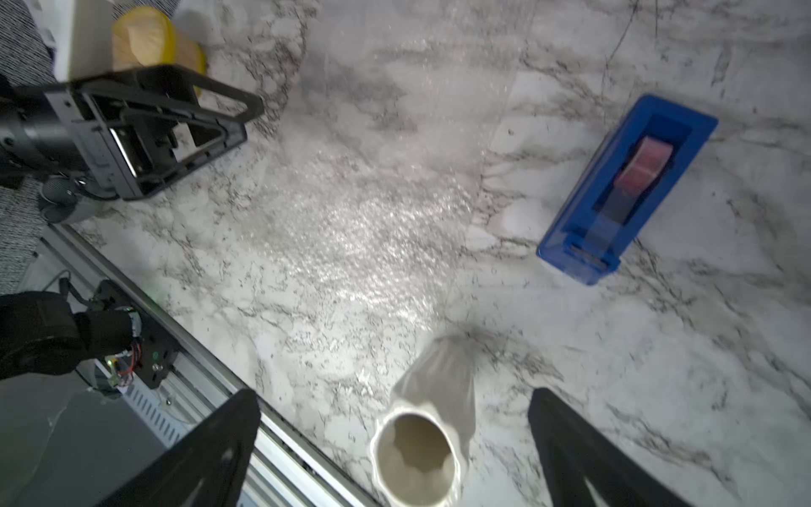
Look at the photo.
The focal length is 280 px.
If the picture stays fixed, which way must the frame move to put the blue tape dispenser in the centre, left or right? right
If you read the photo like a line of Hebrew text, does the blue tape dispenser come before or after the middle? before
